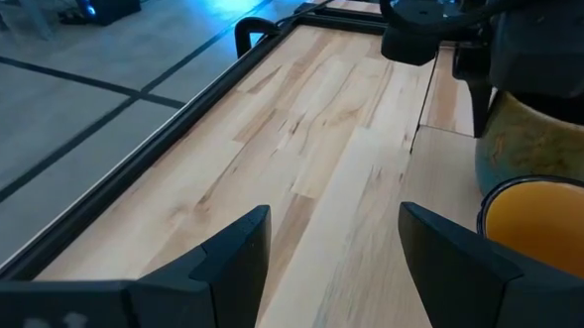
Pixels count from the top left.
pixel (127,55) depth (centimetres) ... 236.5
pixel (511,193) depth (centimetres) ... 20.0
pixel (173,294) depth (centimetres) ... 4.6
